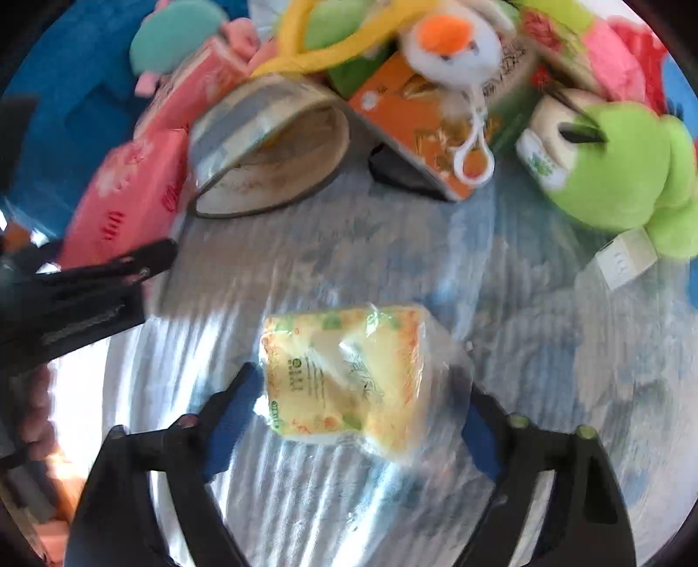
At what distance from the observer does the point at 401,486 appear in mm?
112

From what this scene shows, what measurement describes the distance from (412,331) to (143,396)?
0.195 metres

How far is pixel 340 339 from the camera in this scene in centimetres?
9.8

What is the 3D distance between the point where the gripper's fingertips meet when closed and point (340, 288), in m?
0.050

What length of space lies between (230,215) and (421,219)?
0.460 ft

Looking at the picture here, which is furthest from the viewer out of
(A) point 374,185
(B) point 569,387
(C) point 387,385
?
(A) point 374,185

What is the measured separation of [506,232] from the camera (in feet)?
0.524

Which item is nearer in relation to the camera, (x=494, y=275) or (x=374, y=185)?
(x=494, y=275)

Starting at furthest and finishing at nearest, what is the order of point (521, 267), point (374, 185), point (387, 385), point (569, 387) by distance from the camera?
1. point (374, 185)
2. point (521, 267)
3. point (569, 387)
4. point (387, 385)

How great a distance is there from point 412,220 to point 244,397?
0.145 meters

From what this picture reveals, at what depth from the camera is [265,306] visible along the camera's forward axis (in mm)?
160

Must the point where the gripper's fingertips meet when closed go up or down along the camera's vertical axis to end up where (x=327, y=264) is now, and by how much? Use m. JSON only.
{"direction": "up", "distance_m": 0.053}

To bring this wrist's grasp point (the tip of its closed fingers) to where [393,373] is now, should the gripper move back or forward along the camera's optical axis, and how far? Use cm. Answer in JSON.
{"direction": "back", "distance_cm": 3.6}

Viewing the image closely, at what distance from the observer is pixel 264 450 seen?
0.127 metres

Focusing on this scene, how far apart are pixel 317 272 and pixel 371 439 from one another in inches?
4.08

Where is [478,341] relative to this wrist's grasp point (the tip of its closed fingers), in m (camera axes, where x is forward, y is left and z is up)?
(0.012, -0.073, 0.008)

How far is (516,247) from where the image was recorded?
156 millimetres

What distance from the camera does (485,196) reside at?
170 millimetres

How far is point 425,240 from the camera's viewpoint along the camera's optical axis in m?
0.166

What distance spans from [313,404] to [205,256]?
0.141 m

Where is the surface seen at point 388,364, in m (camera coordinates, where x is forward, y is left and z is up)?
(0.093, -0.014, -0.026)

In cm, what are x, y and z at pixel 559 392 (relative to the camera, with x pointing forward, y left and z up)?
(11.8, -12.8, -6.2)

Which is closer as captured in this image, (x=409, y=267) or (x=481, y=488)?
(x=481, y=488)

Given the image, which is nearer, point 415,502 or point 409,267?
point 415,502

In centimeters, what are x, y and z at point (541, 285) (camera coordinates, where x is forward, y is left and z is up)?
(14.8, -12.9, 0.4)

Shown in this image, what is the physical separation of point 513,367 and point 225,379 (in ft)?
0.571

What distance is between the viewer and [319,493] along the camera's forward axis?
0.380 ft
